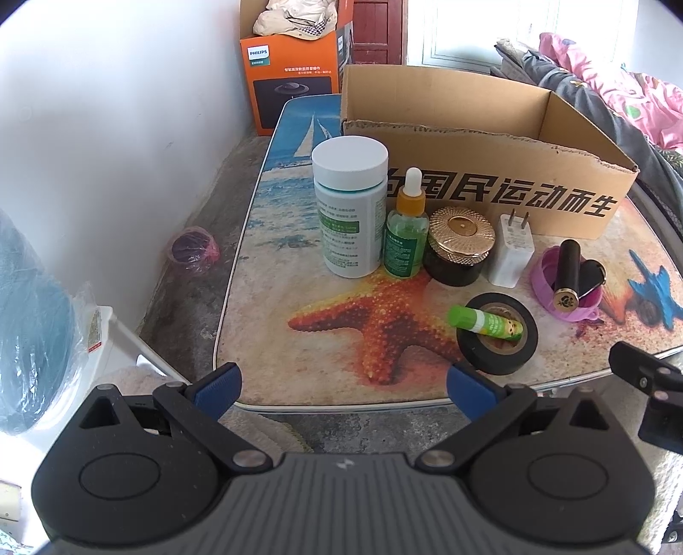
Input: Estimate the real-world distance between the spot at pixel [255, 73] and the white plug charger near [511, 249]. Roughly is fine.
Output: I get 1397 millimetres.
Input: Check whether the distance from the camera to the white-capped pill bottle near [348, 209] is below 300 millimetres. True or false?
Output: true
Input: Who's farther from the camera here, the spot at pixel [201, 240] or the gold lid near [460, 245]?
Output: It's the spot at pixel [201, 240].
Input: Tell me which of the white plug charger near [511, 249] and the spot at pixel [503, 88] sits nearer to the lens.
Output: Should be the white plug charger near [511, 249].
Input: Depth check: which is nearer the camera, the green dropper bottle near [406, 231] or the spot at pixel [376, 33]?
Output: The closer one is the green dropper bottle near [406, 231].
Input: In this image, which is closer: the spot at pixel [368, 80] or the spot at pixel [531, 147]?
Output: Closer: the spot at pixel [531, 147]
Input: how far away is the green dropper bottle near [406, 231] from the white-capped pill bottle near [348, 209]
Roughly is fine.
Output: It comes to 47 millimetres.
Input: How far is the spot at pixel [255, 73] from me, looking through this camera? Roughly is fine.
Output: 1126 millimetres or so.
